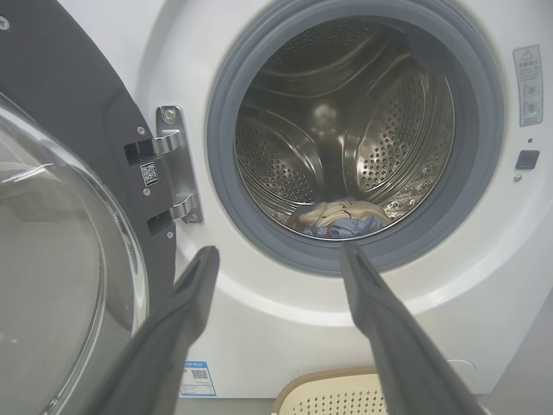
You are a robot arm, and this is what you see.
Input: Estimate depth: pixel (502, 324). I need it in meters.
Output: 0.378m
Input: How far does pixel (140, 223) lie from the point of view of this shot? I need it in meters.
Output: 0.255m
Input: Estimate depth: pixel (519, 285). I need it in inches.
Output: 13.6in
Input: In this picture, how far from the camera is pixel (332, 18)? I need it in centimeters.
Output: 23.8cm
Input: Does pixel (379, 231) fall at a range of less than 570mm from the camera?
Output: Yep
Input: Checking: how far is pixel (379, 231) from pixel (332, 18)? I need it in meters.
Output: 0.286m
